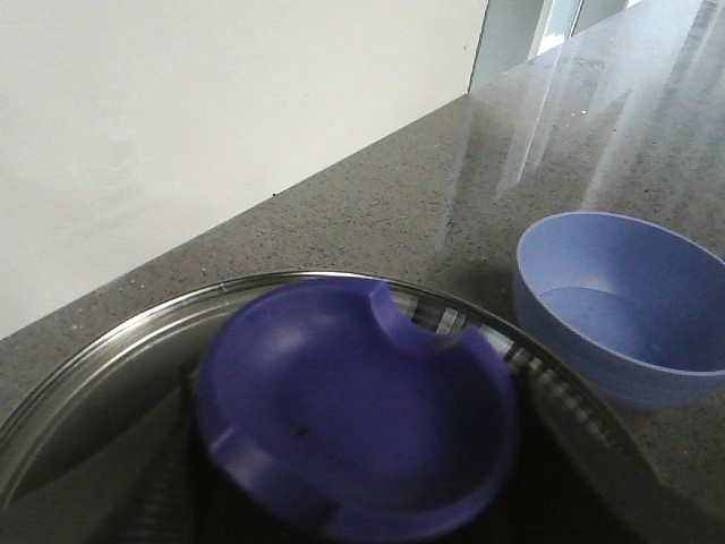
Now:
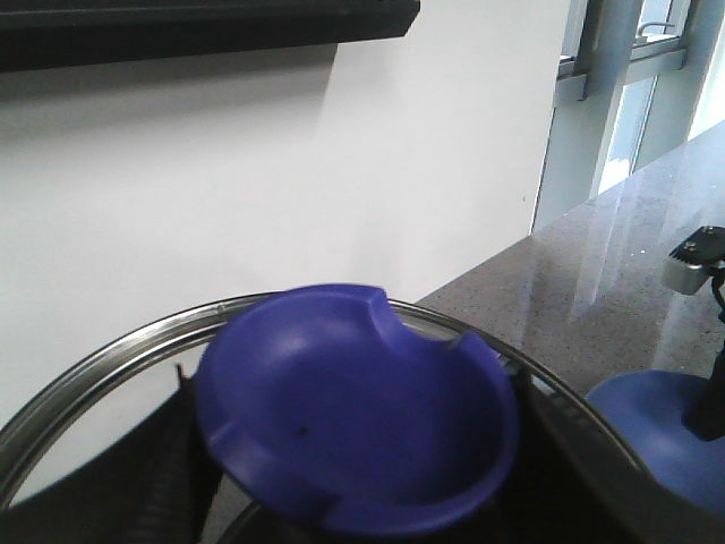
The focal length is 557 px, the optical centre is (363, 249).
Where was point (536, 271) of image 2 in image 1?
[474, 129]
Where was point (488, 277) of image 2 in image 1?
[423, 134]
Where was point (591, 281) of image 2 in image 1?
[531, 140]
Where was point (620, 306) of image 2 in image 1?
[559, 165]
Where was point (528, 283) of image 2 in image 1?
[465, 142]
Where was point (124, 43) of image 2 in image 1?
out of view
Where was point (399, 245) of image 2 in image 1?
[322, 86]
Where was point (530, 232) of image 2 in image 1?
[469, 88]
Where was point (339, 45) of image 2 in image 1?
out of view
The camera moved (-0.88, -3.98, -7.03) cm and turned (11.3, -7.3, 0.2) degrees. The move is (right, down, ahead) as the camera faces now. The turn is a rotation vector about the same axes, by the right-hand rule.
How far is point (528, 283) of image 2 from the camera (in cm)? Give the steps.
Match in image 1: (465, 142)
Lens distortion: small
Corrected for the turn = (465, 142) rotated by (-11.3, 7.3, -0.2) degrees = (538, 251)
Disparity in y = 251 - 283 = -32 px
Pixels from centre = 251 - 249 = 2 px
Depth = (focal length * move down - pixels from centre * move ahead) / disparity = (557 * (-3.98) - 2 * (-7.03)) / (-32) = (-2216.86 - (-14.06)) / (-32) = -2202.8 / (-32) = 68.8 cm
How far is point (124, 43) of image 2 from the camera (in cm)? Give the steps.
Match in image 1: out of view, so can't triangulate
Depth by eye: about 25.2 cm
